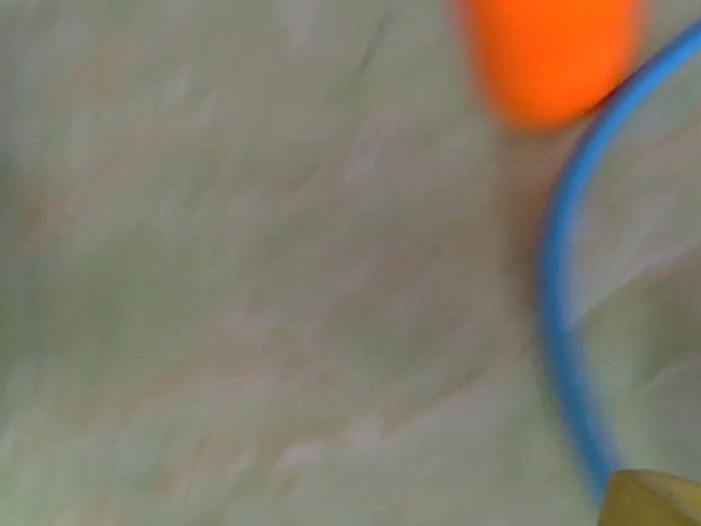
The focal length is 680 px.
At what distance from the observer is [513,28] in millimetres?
182

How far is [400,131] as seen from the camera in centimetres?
25.0

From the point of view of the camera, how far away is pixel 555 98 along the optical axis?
8.43 inches

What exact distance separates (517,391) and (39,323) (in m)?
0.189

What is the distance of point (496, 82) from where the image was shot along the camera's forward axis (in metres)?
0.217

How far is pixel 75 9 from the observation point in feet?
1.051

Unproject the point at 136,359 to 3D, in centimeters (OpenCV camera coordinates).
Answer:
(-8.1, 3.7, 25.2)

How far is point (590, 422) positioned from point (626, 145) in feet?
0.291

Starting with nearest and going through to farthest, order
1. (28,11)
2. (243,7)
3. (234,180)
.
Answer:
(234,180) → (243,7) → (28,11)

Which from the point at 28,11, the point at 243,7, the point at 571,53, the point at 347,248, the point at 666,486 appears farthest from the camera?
the point at 28,11

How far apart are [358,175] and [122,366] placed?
0.377 ft

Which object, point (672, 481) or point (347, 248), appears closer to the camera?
point (672, 481)

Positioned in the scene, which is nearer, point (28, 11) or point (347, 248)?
point (347, 248)

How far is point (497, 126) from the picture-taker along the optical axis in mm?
239

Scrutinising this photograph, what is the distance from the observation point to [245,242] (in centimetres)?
25.4

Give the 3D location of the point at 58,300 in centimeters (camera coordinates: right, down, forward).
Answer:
(-12.1, 1.6, 27.1)

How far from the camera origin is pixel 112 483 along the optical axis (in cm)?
24.0

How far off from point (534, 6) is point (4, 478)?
0.247 m

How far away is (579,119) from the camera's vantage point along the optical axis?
228 mm

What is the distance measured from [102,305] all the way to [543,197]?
0.558ft

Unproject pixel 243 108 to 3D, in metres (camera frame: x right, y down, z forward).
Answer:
(-0.044, -0.063, 0.273)

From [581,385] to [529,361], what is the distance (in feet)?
0.056

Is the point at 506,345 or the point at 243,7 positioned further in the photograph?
the point at 243,7
